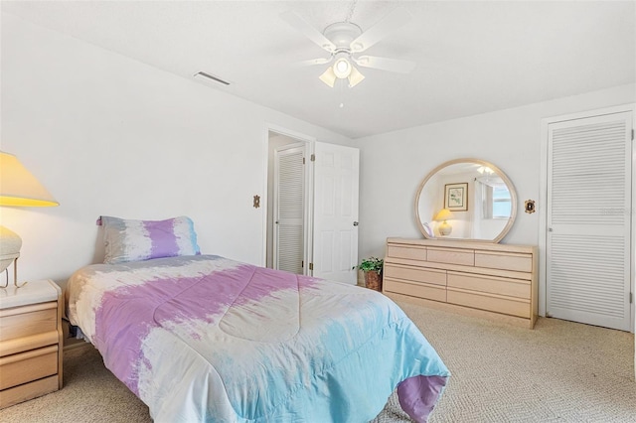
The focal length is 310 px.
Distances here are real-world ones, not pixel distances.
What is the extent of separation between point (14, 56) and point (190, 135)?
4.03ft

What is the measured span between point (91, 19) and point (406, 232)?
3854 millimetres

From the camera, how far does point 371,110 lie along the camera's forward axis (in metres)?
3.65

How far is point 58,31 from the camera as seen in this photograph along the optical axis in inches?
85.7

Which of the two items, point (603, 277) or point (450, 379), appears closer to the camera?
point (450, 379)

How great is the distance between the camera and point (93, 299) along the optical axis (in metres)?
1.61

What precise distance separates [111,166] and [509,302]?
3.80m

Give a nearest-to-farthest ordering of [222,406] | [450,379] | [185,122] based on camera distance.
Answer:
[222,406] < [450,379] < [185,122]

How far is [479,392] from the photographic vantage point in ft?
5.98

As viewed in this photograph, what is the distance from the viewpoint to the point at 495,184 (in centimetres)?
356

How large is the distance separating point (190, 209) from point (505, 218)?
337 centimetres

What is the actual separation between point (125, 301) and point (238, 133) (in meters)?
2.28

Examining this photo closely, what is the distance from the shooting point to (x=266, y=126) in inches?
141

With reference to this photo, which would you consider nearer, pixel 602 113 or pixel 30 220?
pixel 30 220

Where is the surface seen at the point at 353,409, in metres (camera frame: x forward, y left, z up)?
(1.19, -0.14, -0.76)

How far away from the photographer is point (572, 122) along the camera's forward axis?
3.15 metres

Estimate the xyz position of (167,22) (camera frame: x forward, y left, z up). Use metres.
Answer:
(2.04, 0.99, 1.25)

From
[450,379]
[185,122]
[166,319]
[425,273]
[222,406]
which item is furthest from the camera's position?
[425,273]

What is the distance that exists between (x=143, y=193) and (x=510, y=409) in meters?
2.94

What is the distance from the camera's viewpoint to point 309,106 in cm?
356

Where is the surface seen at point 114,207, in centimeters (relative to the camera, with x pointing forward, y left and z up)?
(244, 160, 4)

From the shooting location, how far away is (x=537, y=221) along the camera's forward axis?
11.0 feet

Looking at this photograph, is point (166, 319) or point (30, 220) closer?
point (166, 319)
